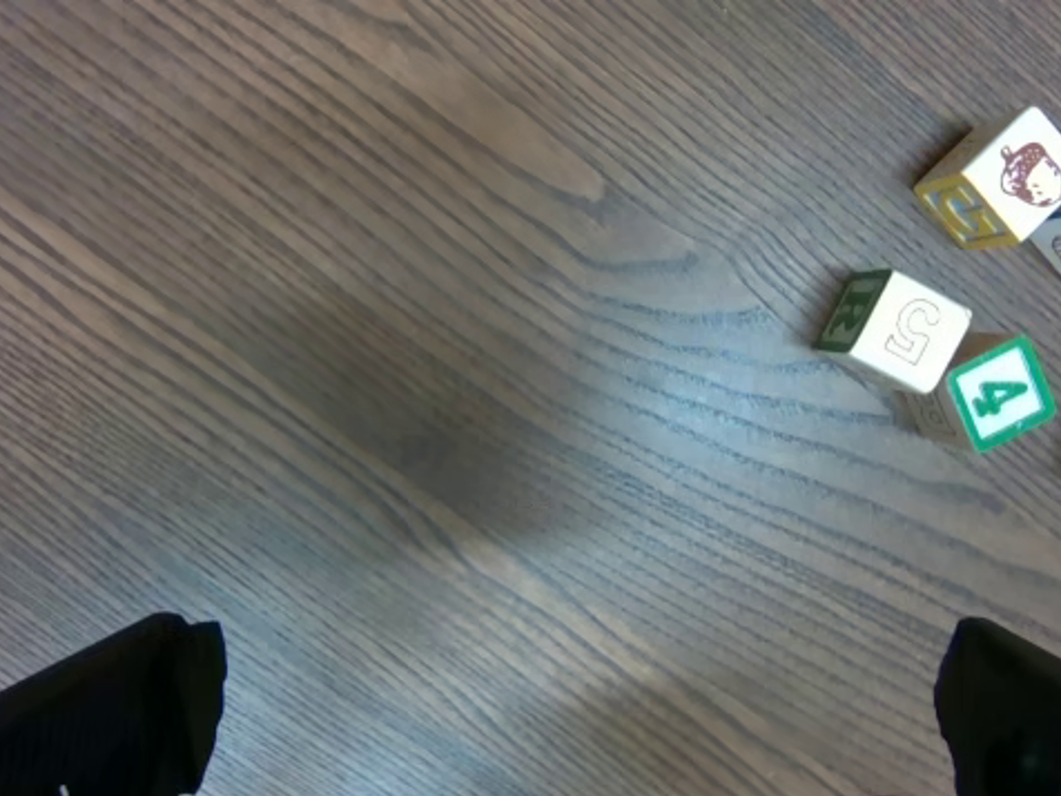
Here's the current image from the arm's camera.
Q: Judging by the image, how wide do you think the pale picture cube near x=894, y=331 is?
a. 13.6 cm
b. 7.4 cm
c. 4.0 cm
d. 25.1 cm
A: c
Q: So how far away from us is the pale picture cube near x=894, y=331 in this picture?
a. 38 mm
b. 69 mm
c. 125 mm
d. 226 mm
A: d
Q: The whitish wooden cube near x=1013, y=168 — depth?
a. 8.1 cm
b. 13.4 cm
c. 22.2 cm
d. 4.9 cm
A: c
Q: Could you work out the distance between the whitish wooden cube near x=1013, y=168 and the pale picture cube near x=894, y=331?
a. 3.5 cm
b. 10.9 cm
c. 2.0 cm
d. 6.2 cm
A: d
